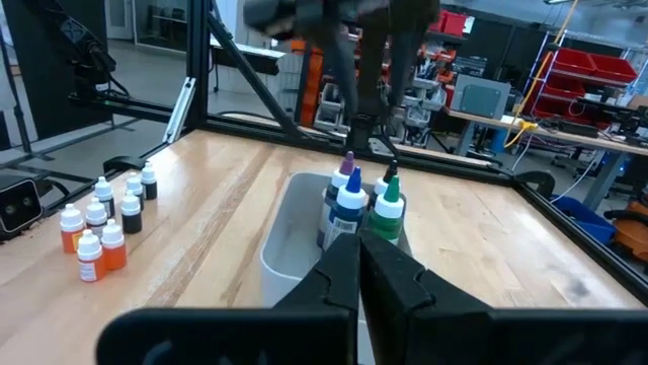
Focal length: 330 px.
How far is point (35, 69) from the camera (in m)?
2.13
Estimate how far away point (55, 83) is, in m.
2.29
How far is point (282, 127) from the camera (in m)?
0.71
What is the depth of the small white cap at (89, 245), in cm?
28.7
